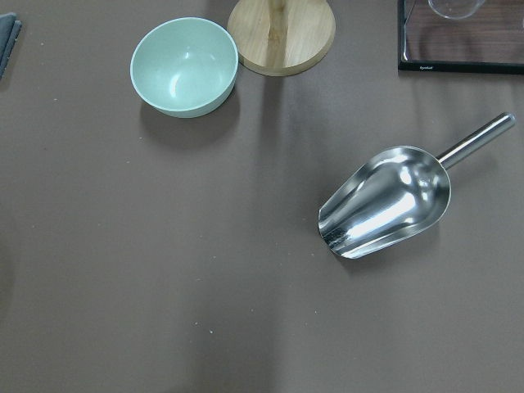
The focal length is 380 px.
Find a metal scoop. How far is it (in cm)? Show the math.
Position in the image: (397, 196)
Edges: (403, 147), (439, 218)
Apparent span = √((439 − 403)² + (218 − 147)²) = 80 px
Real span ≈ 8.6 cm
Distance = focal length × real span ÷ apparent span = 380 × 8.6 ÷ 80 = 40.9 cm
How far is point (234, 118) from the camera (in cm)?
49.3
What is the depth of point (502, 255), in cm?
41.4
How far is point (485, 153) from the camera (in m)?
0.448
